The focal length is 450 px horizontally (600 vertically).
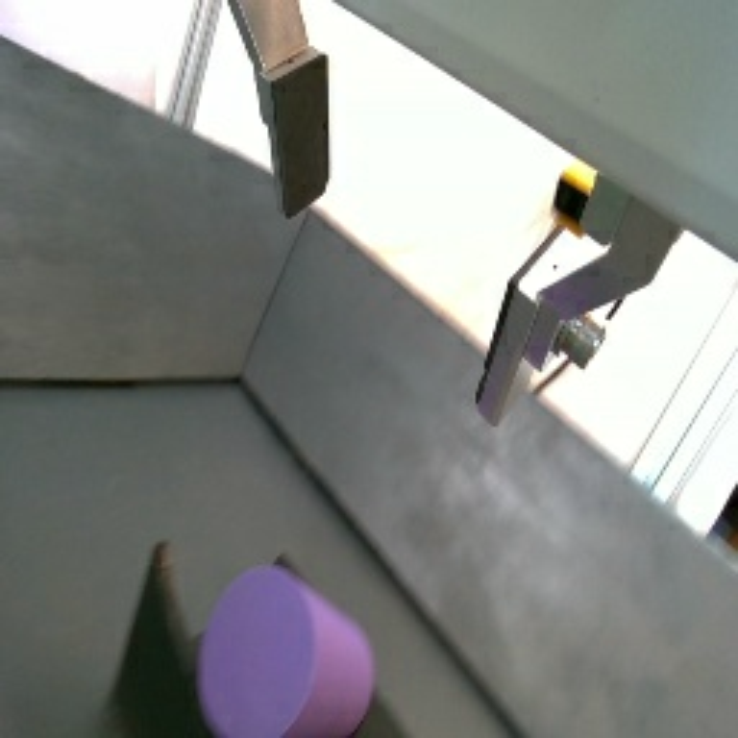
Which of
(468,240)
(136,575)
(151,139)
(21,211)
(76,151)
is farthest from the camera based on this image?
(468,240)

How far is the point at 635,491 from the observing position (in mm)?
404

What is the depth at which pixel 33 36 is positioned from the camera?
757 mm

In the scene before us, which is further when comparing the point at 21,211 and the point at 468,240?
the point at 468,240

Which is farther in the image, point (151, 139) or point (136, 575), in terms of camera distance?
point (151, 139)

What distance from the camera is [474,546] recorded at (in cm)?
39.3

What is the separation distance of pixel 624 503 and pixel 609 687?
120 millimetres

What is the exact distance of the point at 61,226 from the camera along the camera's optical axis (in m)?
0.368

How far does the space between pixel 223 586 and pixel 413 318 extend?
1.000 ft

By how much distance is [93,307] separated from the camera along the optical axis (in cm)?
38.2

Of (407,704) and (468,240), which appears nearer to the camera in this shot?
(407,704)

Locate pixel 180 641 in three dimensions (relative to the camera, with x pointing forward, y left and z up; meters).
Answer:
(0.192, 0.077, -0.087)

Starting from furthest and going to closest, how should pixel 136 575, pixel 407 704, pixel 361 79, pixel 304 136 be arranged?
pixel 361 79
pixel 407 704
pixel 136 575
pixel 304 136

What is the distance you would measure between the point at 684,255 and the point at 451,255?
25.6 centimetres

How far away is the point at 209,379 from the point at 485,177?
1.272ft

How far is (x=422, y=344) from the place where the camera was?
49.9cm

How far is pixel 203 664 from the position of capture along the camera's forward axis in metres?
0.179

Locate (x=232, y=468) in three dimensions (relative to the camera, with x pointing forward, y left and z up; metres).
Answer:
(0.398, 0.113, -0.064)

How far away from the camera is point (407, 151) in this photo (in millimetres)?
631

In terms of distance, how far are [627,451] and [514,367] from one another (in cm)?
45.4

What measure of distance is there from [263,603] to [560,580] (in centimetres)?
28.7

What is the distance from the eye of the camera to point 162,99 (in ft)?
3.011

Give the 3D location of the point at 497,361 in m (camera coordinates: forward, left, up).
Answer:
(0.118, -0.036, 0.002)
